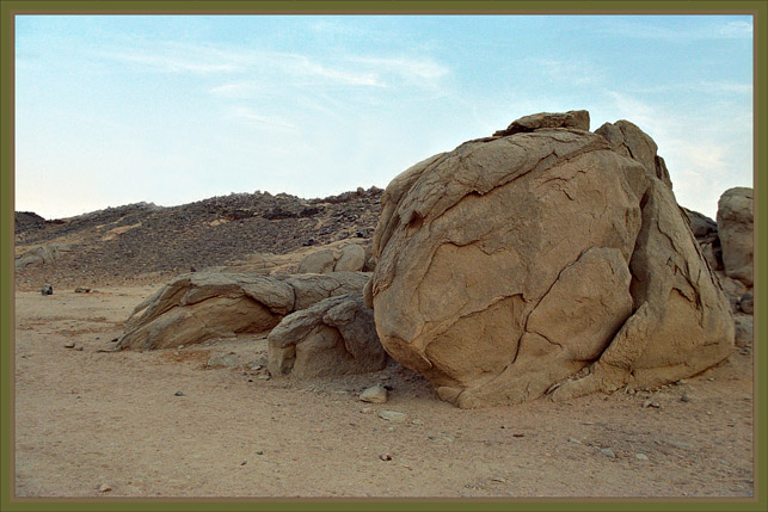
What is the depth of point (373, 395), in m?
6.793
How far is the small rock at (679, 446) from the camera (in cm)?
521.1
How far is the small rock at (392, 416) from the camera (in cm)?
617.6
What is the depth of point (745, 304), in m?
9.090
